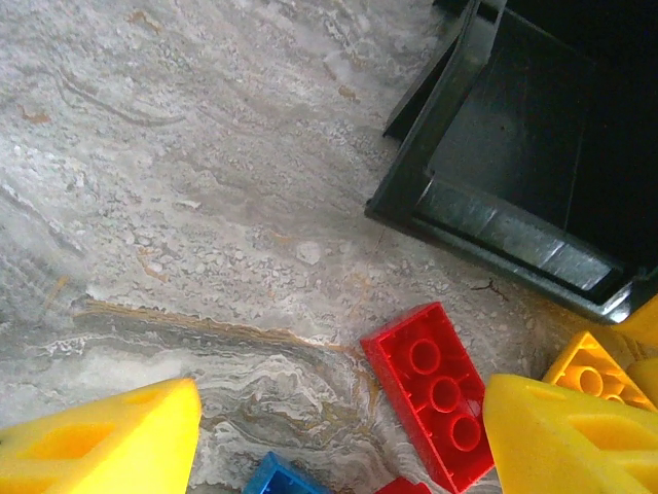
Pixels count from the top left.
camera to the surface at 625,222 distance pls
Give it in inches. Digits only.
7.0
If I drew a straight line from the surface at 501,302 to the black bin at 524,175, how long would it be, in inches? Digits only.
2.8
What's the depth to the black bin at 524,175, in inches? Digits only.
8.4
does the camera sit more than 5 in from the upside-down red lego at 437,395
Return a boolean.
True
How far apart are the upside-down red lego at 437,395 and the surface at 362,84 in real space, point to point, in inches? Digits only.
5.8
Say the depth of the surface at 223,424. Give it in inches. Digits only.
5.9
